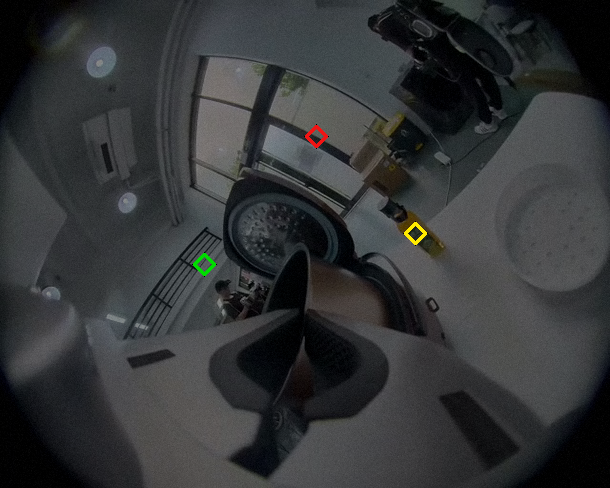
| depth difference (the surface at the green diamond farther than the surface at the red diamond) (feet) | 3.9 |
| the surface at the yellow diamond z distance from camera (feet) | 0.9 |
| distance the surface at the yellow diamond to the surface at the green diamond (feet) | 14.6 |
